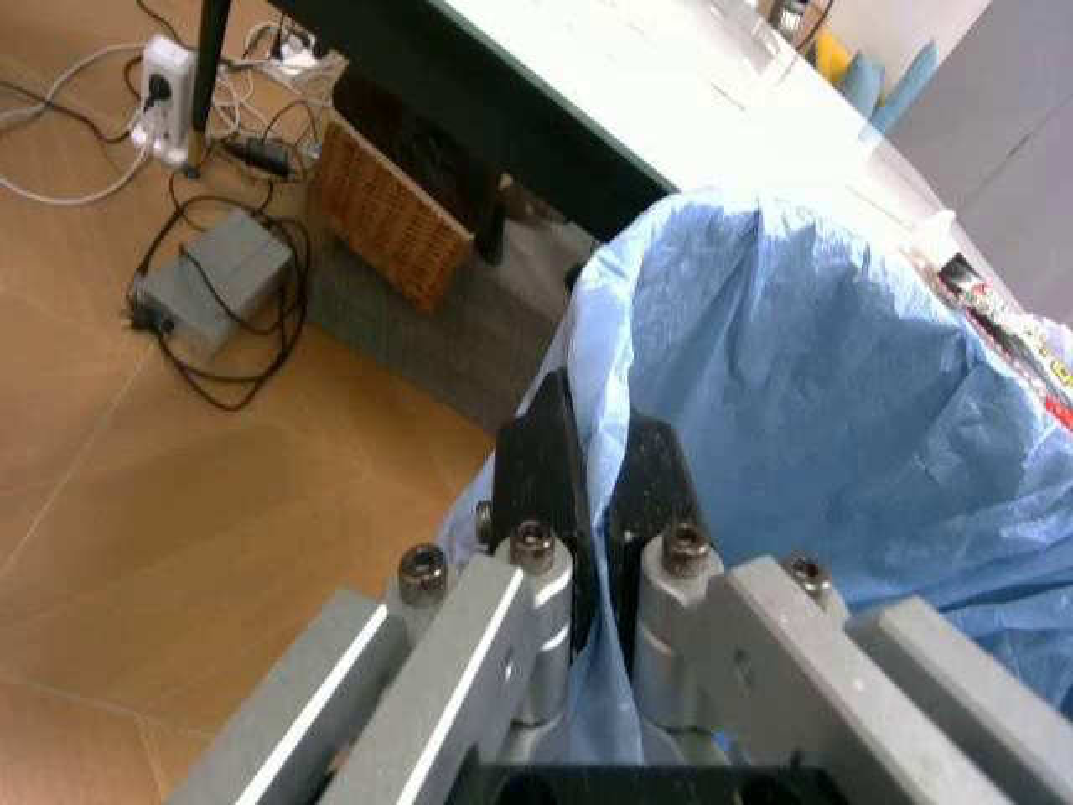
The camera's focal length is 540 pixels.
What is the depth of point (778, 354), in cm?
20.0
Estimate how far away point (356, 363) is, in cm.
108.6
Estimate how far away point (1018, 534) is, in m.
0.19
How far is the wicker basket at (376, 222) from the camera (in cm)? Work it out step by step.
Actual size ≈ 16.7 cm
Edge pixels: (353, 248), (412, 182)
Apparent size = sqrt((412 - 353)^2 + (248 - 182)^2) = 89 px
Depth = focal length * actual size / apparent size = 540 * 16.7 / 89 = 101.3 cm
